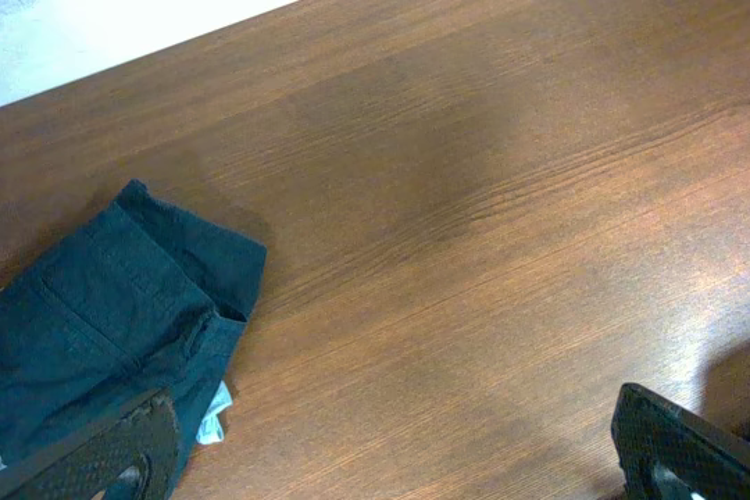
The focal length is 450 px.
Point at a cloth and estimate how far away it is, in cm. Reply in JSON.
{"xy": [114, 324], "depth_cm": 43.9}
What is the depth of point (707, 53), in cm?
61.5
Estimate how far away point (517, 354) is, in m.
0.49
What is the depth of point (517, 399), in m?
0.48
